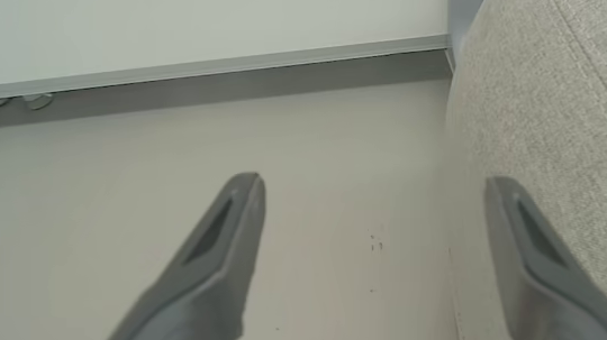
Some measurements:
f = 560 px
Depth of the spot at x=162, y=131 from the viewer?
A: 109 cm
B: 165 cm
C: 250 cm
D: 71 cm
D
Depth of the spot at x=305, y=141 from the viewer?
A: 44 cm
B: 66 cm
C: 98 cm
B
Depth of the spot at x=277, y=97 from the viewer?
A: 118 cm
B: 73 cm
B
Depth of the spot at x=177, y=156 from the viewer?
A: 9 cm
B: 68 cm
C: 34 cm
D: 17 cm
B
Depth of the spot at x=130, y=258 from the viewer?
A: 58 cm
B: 30 cm
A
Depth of the spot at x=82, y=242 from the viewer?
A: 28 cm
B: 61 cm
B
20 cm — is the spot at x=224, y=222 closer than that to the camera?
A: No
B: Yes
B
Measure the straight-line distance from the spot at x=130, y=258 to the spot at x=305, y=141.
A: 23 cm
B: 46 cm
C: 11 cm
A
